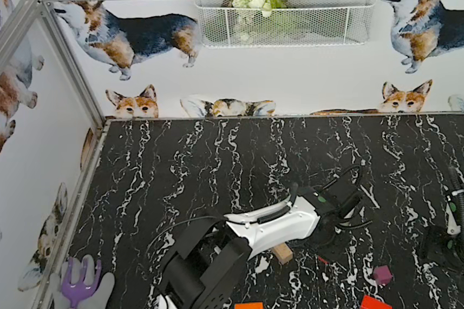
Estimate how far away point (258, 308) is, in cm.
84.6
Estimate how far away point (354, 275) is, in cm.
91.9
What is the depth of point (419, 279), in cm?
91.5
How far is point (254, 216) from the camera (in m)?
0.598
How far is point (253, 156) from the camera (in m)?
1.147
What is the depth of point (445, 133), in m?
1.202
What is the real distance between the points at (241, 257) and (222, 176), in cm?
59.8
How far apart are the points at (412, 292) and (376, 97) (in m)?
0.596
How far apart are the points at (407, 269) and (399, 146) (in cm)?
37.9
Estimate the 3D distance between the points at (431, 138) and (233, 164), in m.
0.589
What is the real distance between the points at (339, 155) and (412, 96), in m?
0.311
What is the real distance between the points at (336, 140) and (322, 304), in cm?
48.4
